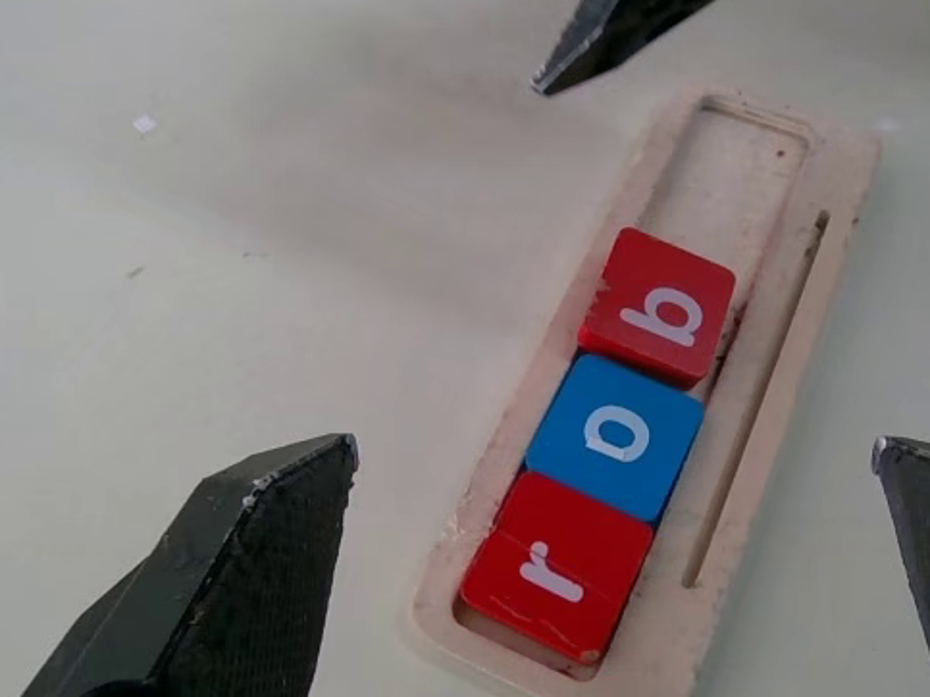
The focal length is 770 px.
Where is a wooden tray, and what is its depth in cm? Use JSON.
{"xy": [748, 185], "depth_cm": 20.3}
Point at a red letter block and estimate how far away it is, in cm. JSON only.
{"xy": [657, 310], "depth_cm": 17.7}
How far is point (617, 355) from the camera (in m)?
0.176
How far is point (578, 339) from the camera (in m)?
0.178
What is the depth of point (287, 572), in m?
0.080
